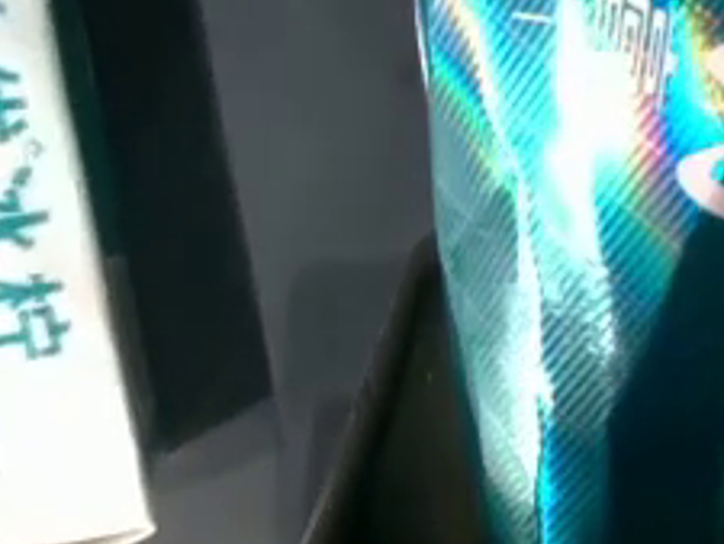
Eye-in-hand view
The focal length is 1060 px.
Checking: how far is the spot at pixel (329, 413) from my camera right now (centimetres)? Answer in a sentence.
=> The camera sees the spot at pixel (329, 413) at a depth of 18.6 cm.
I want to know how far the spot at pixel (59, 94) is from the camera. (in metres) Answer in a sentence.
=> Seen from the camera, the spot at pixel (59, 94) lies at a depth of 0.128 m.
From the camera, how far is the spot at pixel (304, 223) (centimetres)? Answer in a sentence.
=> Seen from the camera, the spot at pixel (304, 223) lies at a depth of 18.4 cm.
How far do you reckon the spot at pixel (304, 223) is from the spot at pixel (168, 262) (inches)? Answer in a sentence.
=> The actual distance between the spot at pixel (304, 223) and the spot at pixel (168, 262) is close to 0.9 in.
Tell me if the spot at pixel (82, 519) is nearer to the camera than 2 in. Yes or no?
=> no
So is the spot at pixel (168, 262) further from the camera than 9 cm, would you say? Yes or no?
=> yes
